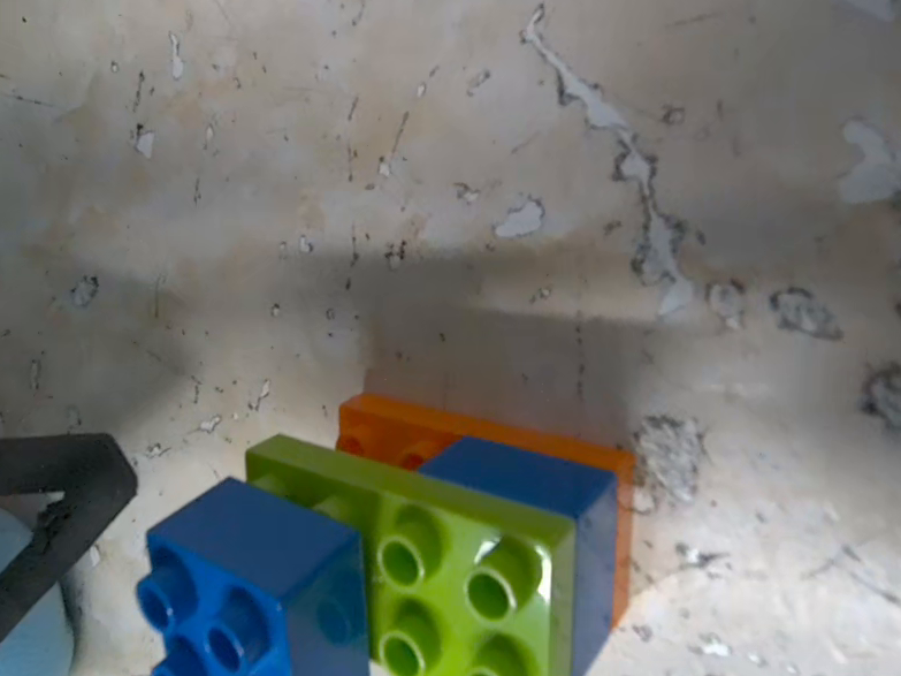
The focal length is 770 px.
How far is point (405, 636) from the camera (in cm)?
12.7
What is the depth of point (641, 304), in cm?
13.9
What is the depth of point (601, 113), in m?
0.137
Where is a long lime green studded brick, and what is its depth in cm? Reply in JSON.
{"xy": [471, 562], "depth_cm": 12.2}
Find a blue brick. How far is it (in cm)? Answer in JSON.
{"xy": [256, 586], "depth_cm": 11.7}
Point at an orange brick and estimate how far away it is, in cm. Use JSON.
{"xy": [402, 432], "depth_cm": 16.2}
